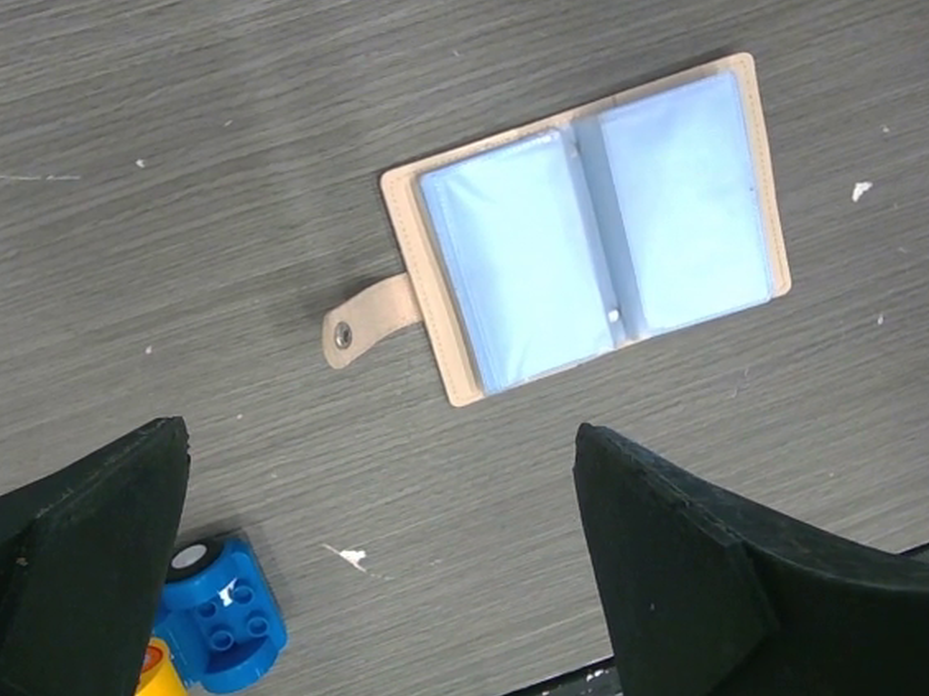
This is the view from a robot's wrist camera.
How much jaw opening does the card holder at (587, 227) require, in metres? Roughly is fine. 0.10m wide.
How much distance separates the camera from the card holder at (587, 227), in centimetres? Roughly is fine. It's roughly 29cm from the lens.
